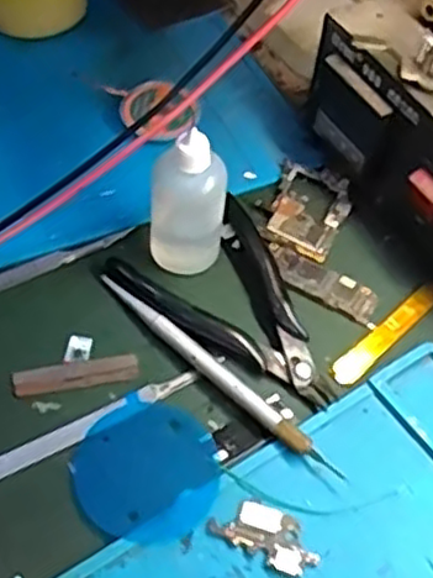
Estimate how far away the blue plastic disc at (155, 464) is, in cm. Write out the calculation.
Edges: (70, 473), (221, 473)
Real size parallel to the image plane ≈ 6.4 cm
Size in pixels = 221 − 70 = 151 px
Focal length ≈ 810 px
Distance = focal length × real size ÷ size in pixels = 810 × 6.4 ÷ 151 = 34.3 cm
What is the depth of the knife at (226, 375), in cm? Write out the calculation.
Edges: (101, 276), (342, 478)
Real size parallel to the image plane ≈ 14.2 cm
Size in pixels = √((342 − 101)² + (478 − 276)²) = 314 px
Distance = focal length × real size ÷ size in pixels = 810 × 14.2 ÷ 314 = 36.6 cm
